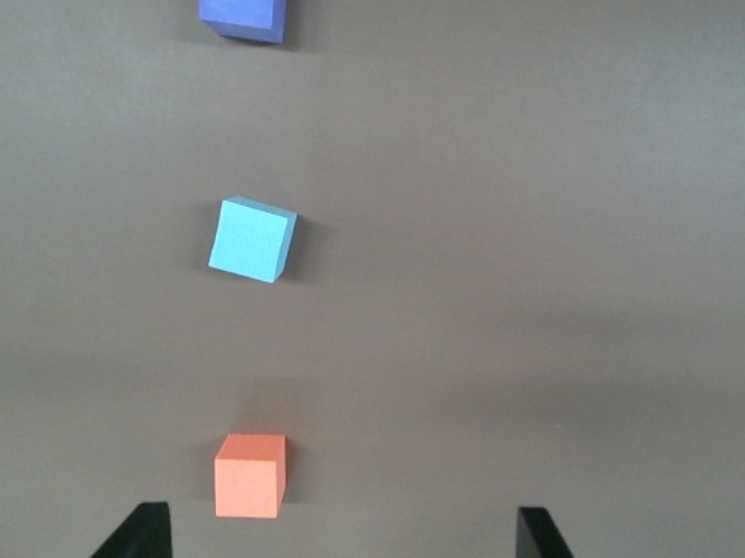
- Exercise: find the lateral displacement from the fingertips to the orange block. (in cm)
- Around 12.0 centimetres to the left.
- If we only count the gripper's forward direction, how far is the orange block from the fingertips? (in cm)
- 40.1 centimetres.
